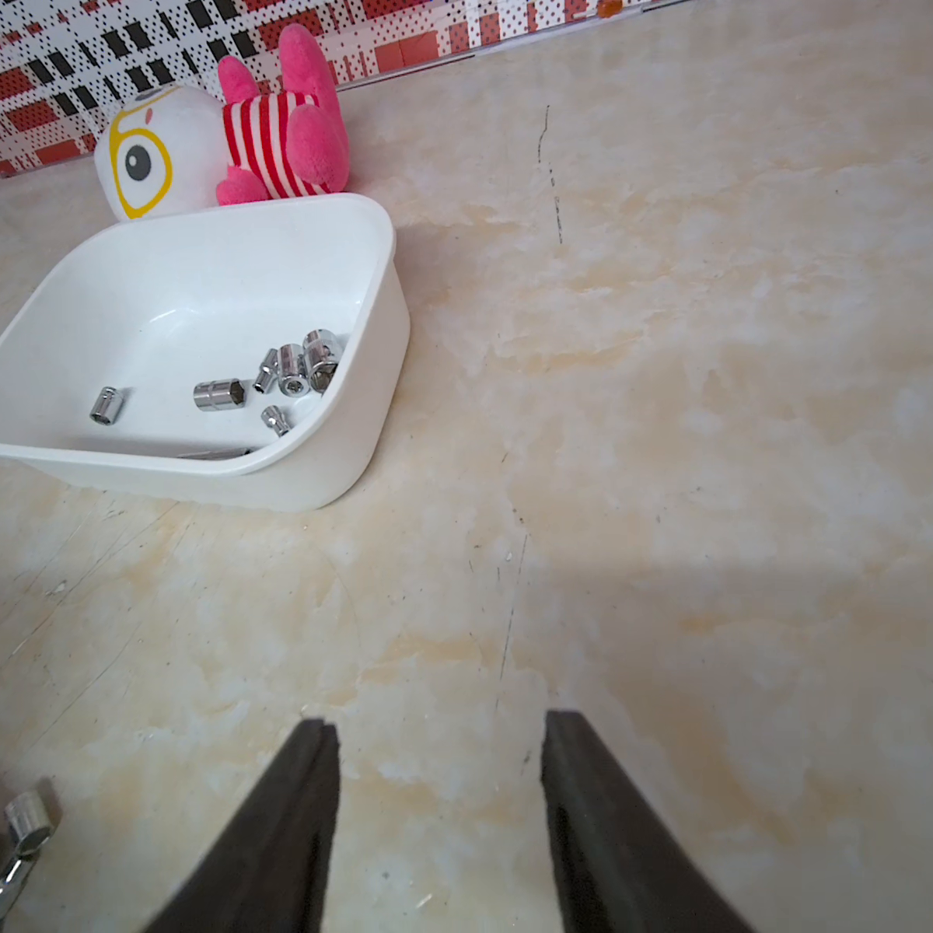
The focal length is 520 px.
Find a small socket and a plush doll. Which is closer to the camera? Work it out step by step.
Small socket: at (223, 393), depth ≈ 31.6 cm
Plush doll: at (187, 150), depth ≈ 36.8 cm
Comparison: 31.6 < 36.8
Closer: small socket
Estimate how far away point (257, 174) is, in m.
0.378
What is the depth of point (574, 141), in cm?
37.1
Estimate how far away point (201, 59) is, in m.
0.568
